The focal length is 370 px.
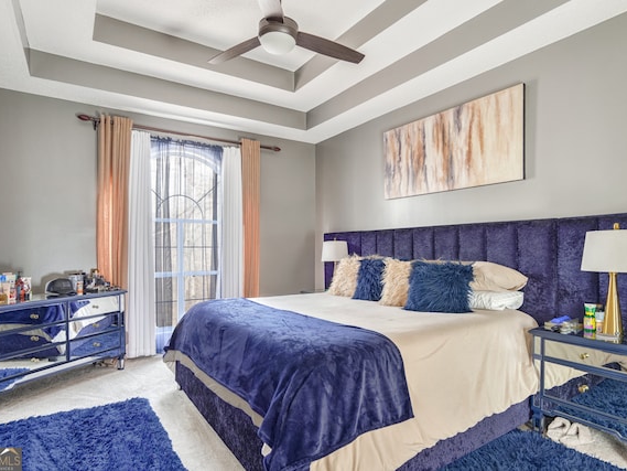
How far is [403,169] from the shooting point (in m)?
3.89

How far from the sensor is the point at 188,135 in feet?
14.1

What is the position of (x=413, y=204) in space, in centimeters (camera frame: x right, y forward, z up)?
(104, 384, 32)

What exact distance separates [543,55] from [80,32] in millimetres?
3572

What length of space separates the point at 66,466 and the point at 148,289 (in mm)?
2141

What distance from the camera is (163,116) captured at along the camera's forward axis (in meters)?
4.14

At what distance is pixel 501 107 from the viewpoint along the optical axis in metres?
3.02

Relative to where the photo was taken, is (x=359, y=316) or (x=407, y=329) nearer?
(x=407, y=329)

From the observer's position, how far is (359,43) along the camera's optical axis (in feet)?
10.1

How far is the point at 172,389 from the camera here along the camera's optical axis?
3047 millimetres

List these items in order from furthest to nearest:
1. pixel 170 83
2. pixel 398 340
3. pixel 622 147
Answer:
pixel 170 83 → pixel 622 147 → pixel 398 340

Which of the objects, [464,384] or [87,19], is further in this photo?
[87,19]

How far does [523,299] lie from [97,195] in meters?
4.05

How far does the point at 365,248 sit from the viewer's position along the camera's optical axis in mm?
4275

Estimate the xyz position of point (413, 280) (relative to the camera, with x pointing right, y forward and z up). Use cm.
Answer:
(78, 288, -35)

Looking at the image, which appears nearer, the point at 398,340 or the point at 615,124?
the point at 398,340

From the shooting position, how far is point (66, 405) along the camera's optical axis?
2734 millimetres

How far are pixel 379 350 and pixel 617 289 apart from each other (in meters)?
1.69

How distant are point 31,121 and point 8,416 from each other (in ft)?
8.53

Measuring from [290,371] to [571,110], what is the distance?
2633 mm

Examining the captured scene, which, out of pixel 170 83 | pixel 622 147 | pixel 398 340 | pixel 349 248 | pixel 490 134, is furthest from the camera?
pixel 349 248

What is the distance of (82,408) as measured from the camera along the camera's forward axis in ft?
8.78

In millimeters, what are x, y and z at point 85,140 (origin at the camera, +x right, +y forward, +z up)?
(-2349, 3719, 976)
